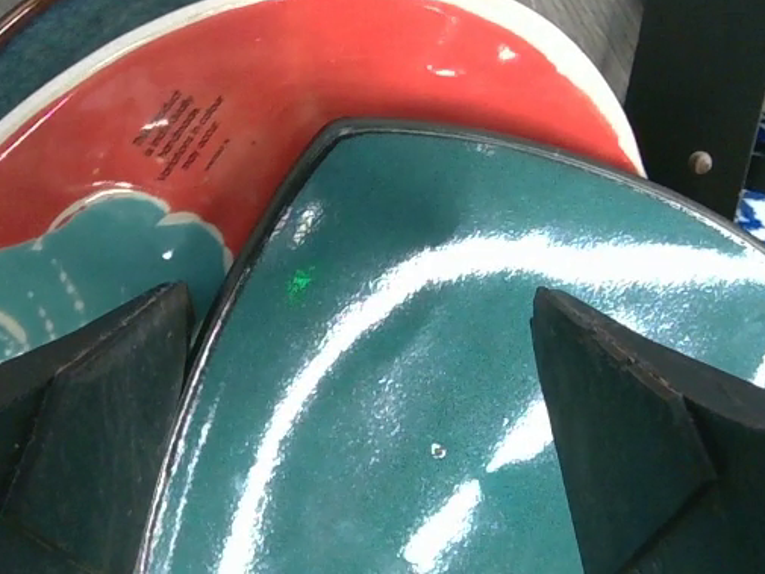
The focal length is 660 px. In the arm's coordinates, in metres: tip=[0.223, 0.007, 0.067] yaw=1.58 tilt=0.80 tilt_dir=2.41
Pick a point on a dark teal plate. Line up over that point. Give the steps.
Dark teal plate: at (362, 461)
Spot straight below the gripper: (355, 292)
Offset right in the image ≈ 0.000 m
Offset up in the image ≈ -0.044 m
Image right, in the arm's axes = (cos(yaw), sin(yaw)) = (cos(1.58), sin(1.58)) = (-0.009, 1.000)
Image up, in the arm's axes = (-sin(yaw), cos(yaw)) = (-1.000, -0.009)
Move = offset right * image right + offset up * image up = 0.000 * (-0.009, 1.000) + (-0.044) * (-1.000, -0.009) = (0.044, 0.000) m
Target = tip + move = (0.223, 0.007) + (0.044, 0.000) = (0.267, 0.007) m
Length of the move = sqrt(0.044^2 + 0.000^2) = 0.044 m
Lined up before the move (within 0.02 m)? 0.044 >= 0.02, so no
